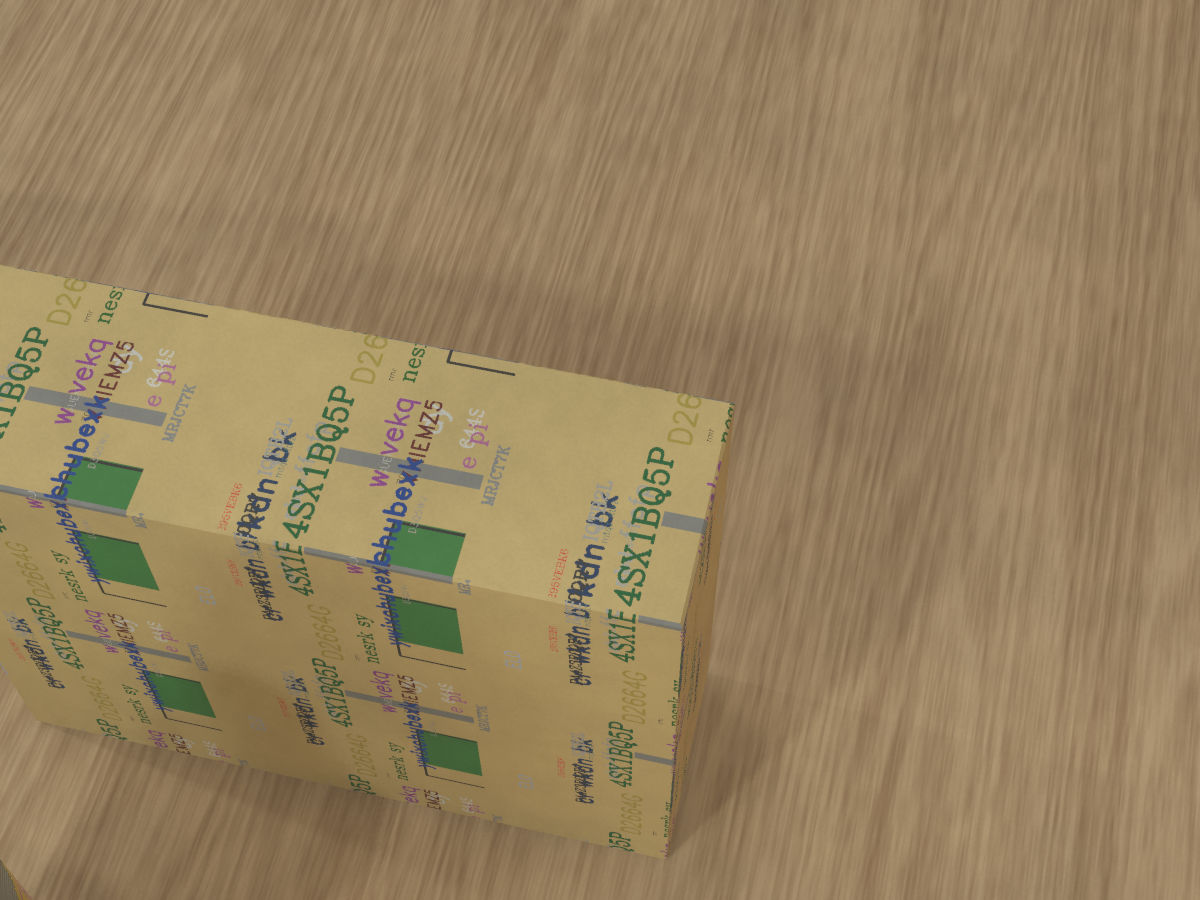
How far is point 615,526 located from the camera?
44.1cm

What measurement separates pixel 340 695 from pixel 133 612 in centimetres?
6.0

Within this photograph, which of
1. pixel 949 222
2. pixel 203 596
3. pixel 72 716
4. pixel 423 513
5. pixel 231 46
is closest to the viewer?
pixel 423 513

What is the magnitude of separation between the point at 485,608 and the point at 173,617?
9.7cm

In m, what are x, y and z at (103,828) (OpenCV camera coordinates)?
(-0.150, 0.115, 0.566)

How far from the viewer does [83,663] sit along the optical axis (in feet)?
1.748

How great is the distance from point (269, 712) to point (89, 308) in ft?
0.424

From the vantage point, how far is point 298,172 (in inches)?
27.61

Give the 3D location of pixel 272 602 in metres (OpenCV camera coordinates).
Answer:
(-0.082, 0.038, 0.467)

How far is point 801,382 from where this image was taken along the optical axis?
2.132ft

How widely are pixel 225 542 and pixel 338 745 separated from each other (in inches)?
4.59

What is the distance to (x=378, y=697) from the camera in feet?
1.653

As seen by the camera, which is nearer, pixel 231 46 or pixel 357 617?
pixel 357 617

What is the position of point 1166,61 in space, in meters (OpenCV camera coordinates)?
(0.221, -0.151, 0.728)

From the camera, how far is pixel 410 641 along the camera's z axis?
46.8cm

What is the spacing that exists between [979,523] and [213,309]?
0.898 feet

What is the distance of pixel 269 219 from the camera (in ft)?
2.262

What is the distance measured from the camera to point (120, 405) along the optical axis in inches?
18.09

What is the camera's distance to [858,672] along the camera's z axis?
0.592 meters

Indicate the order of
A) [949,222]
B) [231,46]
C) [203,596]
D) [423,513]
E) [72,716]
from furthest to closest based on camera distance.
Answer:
[231,46], [949,222], [72,716], [203,596], [423,513]

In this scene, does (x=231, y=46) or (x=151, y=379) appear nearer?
(x=151, y=379)

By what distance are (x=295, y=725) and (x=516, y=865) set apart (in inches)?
3.17
